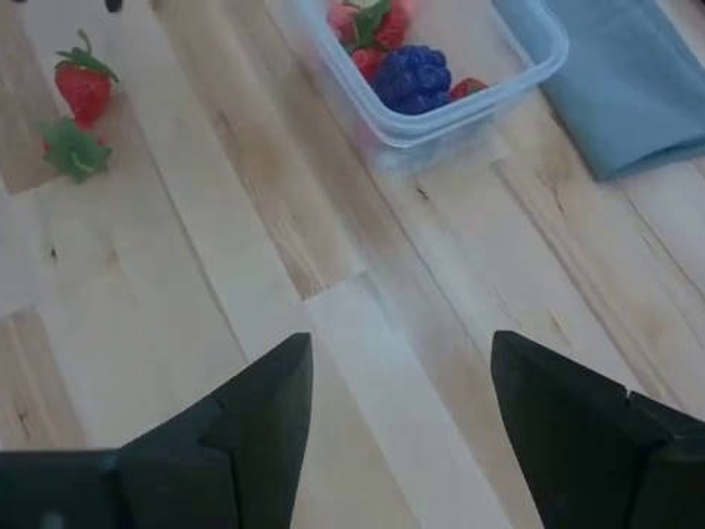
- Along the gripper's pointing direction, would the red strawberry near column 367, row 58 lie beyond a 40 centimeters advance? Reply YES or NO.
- NO
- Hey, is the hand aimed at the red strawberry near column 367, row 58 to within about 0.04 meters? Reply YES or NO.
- NO
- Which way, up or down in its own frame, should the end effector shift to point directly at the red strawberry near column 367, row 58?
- up
